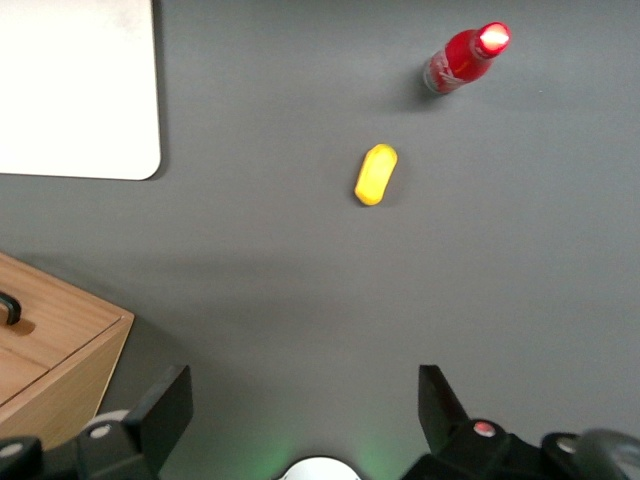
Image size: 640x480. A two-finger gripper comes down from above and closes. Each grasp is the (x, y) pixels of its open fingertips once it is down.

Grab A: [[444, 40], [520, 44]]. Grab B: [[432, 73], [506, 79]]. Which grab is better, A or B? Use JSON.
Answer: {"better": "A", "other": "slips"}

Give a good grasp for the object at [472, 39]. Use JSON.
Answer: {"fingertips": [[441, 41], [515, 67]]}

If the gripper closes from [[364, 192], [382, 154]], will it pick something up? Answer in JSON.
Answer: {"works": false, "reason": "too_narrow"}

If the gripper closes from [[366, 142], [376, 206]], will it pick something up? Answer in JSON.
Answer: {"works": true}

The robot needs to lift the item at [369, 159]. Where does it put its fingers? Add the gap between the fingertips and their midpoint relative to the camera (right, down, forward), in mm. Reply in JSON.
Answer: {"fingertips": [[354, 166], [392, 181]], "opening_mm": 57, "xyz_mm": [67, -92, 529]}

